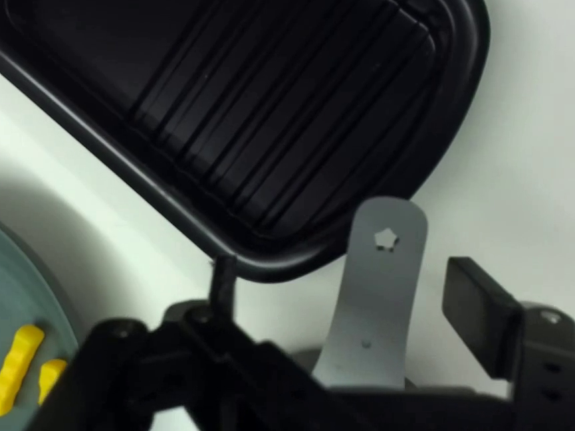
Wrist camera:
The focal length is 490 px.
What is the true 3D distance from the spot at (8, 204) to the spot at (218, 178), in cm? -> 13.1 cm
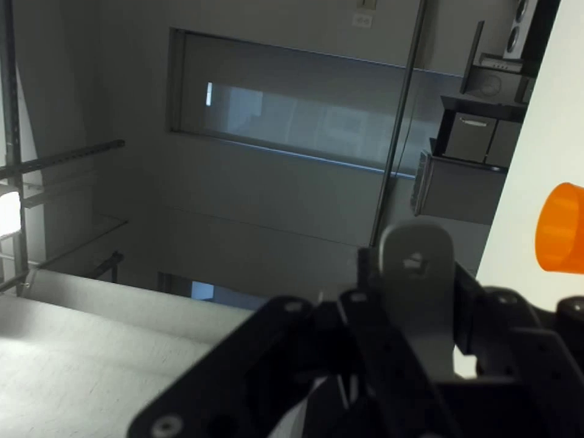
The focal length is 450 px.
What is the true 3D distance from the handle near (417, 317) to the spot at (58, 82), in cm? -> 325.3 cm
